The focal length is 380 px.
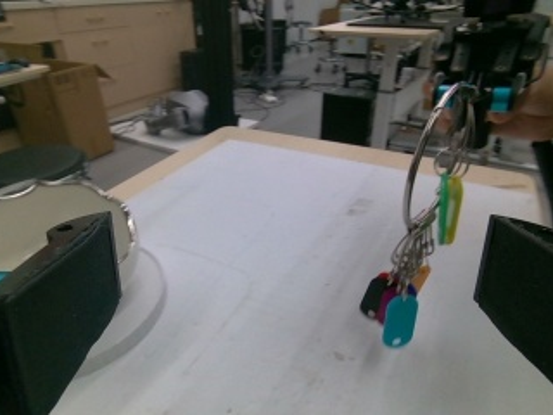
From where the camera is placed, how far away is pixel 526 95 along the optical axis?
0.30 m

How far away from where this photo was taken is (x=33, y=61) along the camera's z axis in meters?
1.86

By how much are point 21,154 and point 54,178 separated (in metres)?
0.23

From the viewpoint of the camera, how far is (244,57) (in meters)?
3.98

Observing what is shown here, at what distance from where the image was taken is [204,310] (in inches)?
13.54

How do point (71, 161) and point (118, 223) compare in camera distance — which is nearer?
point (118, 223)

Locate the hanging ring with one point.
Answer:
[431, 156]

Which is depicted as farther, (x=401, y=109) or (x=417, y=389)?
(x=401, y=109)

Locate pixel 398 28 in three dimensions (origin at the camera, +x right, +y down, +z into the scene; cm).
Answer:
(62.1, -91.5, 193.9)

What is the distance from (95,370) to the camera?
287mm

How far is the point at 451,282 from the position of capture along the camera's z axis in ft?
1.26

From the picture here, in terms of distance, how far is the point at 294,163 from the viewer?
62.8 centimetres

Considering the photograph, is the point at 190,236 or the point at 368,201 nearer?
the point at 190,236

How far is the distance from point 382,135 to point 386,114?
12.2 centimetres

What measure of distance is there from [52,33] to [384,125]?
6.804ft

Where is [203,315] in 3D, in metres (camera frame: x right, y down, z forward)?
(-0.067, 0.098, 0.338)

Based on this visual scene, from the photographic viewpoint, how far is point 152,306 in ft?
1.08

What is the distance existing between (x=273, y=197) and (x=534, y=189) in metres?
0.38
